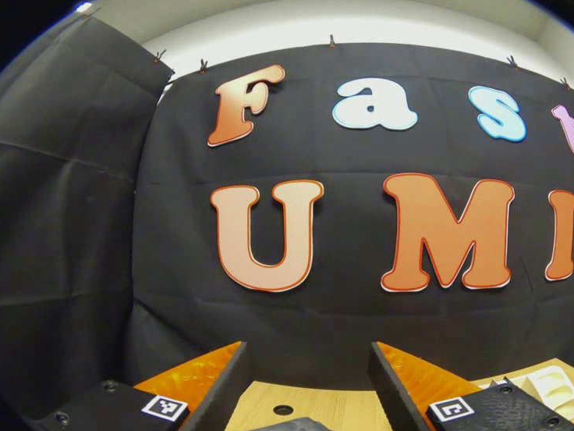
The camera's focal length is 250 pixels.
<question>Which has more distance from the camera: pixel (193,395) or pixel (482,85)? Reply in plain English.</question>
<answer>I think pixel (482,85).</answer>
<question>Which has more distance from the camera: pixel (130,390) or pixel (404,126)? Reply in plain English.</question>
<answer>I think pixel (404,126).</answer>
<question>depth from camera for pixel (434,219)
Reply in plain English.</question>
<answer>21 inches.</answer>
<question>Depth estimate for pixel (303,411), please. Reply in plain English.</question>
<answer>19 inches from the camera.</answer>
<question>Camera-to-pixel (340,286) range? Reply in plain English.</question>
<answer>I'd say 23 inches.</answer>
